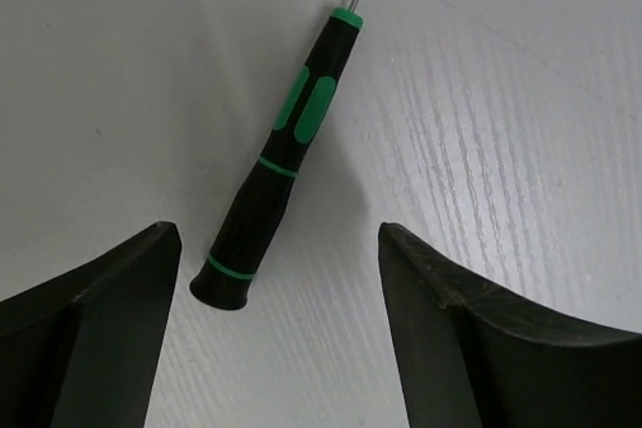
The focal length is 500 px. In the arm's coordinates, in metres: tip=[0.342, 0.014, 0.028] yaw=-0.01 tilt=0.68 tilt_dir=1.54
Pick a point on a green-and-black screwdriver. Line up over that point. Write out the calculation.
Green-and-black screwdriver: pixel (288, 150)
Going straight down, the gripper lands at: (275, 222)
Offset right in the picture ≈ 0.005 m
Offset up in the picture ≈ 0.023 m
Picture right, in the arm's axes = (cos(yaw), sin(yaw)) = (cos(-0.01), sin(-0.01)) = (1.000, -0.010)
Picture up, in the arm's axes = (-sin(yaw), cos(yaw)) = (0.010, 1.000)
Move = offset right * picture right + offset up * picture up = 0.005 * (1.000, -0.010) + 0.023 * (0.010, 1.000) = (0.005, 0.023) m
Target = tip + move = (0.342, 0.014) + (0.005, 0.023) = (0.347, 0.037) m
Distance to move = sqrt(0.005^2 + 0.023^2) = 0.024 m
Lined up already (within 0.02 m)? 0.024 >= 0.02, so no
